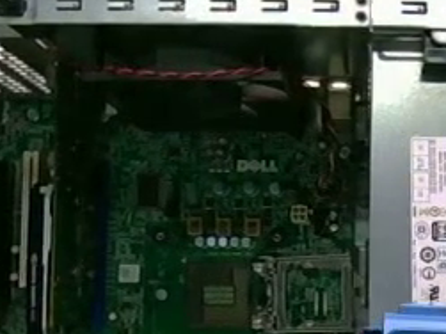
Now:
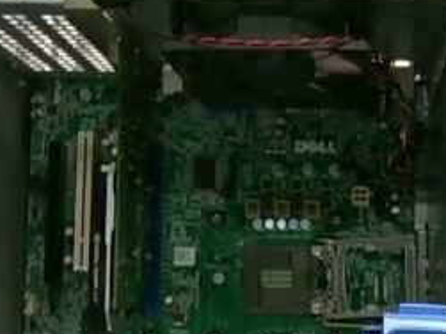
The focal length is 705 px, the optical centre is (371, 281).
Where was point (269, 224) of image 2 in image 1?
[210, 242]
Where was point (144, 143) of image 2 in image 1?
[85, 163]
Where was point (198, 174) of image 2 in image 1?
[142, 193]
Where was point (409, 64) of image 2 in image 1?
[346, 86]
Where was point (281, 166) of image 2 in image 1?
[223, 184]
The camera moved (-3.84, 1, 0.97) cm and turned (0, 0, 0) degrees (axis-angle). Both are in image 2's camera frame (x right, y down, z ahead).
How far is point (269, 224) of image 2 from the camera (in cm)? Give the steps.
Same point in image 1: (210, 242)
Lens distortion: small
Corrected for the turn = (210, 242) rotated by (0, 0, 0) degrees = (210, 242)
Parallax in x = 210 - 269 = -59 px
Pixels from centre = 210 - 371 = -161 px
Depth = (focal length × move right - pixels from centre × move ahead) / parallax = (705 × (-3.84) - (-161) × 0.97) / (-59) = (-2707.2 - (-156.17)) / (-59) = -2551.03 / (-59) = 43.2 cm
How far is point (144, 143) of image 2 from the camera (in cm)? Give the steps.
Same point in image 1: (85, 163)
Lens distortion: small
Corrected for the turn = (85, 163) rotated by (0, 0, 0) degrees = (85, 163)
Parallax in x = 85 - 144 = -59 px
Pixels from centre = 85 - 371 = -286 px
Depth = (focal length × move right - pixels from centre × move ahead) / parallax = (705 × (-3.84) - (-286) × 0.97) / (-59) = (-2707.2 - (-277.42)) / (-59) = -2429.78 / (-59) = 41.2 cm
